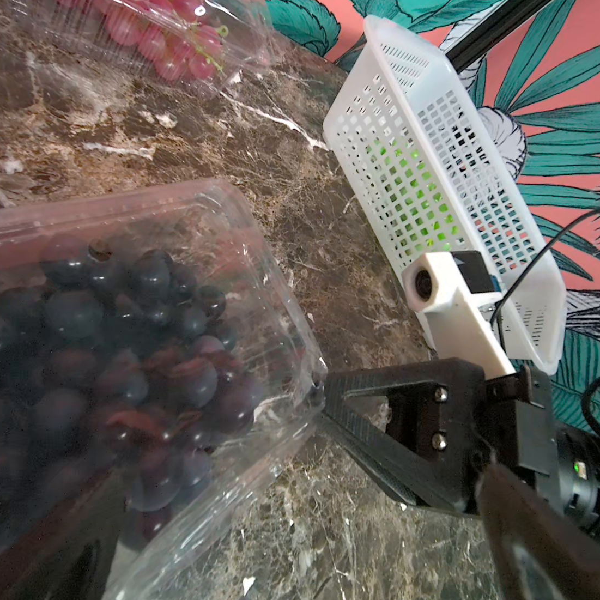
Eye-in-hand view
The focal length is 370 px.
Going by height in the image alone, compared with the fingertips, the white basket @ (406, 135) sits higher.
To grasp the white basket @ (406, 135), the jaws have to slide right.
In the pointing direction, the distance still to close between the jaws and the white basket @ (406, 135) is 27.8 cm.
